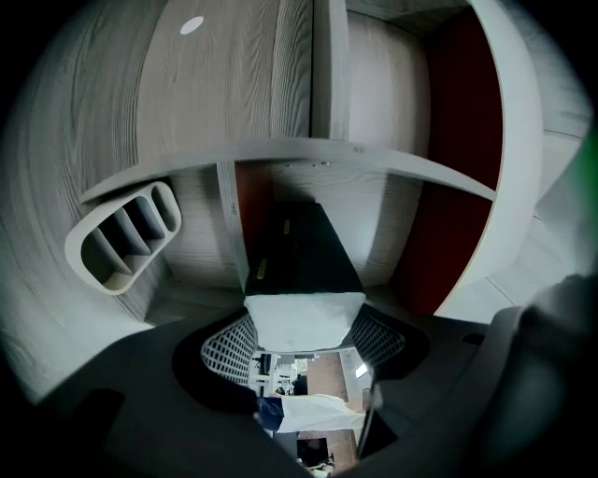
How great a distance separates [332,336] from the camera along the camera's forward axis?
83mm

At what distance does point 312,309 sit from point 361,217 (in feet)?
0.661

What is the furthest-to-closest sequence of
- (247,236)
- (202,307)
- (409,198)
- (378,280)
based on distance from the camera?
(378,280) → (202,307) → (409,198) → (247,236)

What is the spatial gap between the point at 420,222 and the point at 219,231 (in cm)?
37.4

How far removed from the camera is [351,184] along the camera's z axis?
202 millimetres

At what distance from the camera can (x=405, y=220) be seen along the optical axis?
0.232m

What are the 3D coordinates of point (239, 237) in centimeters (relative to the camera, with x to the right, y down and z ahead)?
(-4.4, 0.0, 9.8)

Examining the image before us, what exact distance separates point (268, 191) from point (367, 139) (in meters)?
0.167

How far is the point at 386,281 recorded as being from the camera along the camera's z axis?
30.0 cm

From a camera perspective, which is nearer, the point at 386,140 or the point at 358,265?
the point at 386,140

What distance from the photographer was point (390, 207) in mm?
220

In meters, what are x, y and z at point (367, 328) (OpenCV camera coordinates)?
(0.036, 0.049, 0.063)

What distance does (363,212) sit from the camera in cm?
22.4

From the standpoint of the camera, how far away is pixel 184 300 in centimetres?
24.9

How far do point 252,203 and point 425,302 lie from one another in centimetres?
30.9

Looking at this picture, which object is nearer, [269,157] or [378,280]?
[269,157]

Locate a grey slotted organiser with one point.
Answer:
(121, 239)

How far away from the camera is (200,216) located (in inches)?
8.86
